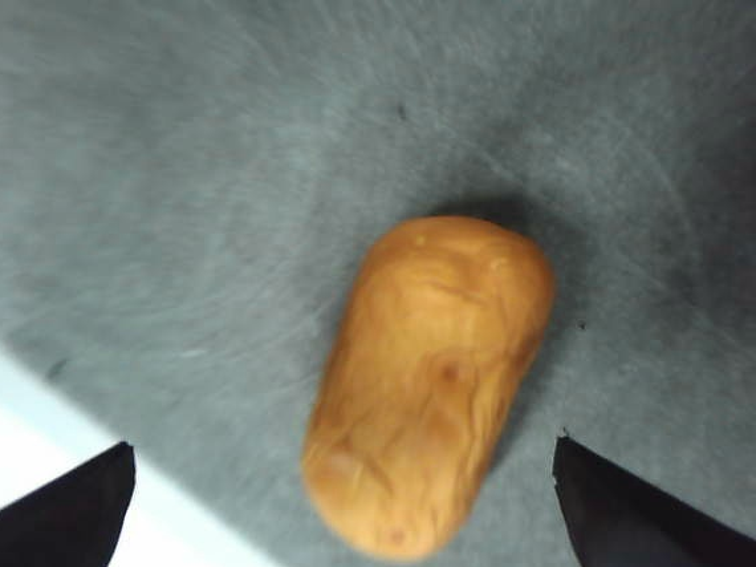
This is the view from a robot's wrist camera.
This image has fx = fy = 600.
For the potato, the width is 0.04 metres.
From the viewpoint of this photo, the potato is 0.13 metres away.
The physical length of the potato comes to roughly 0.09 metres.
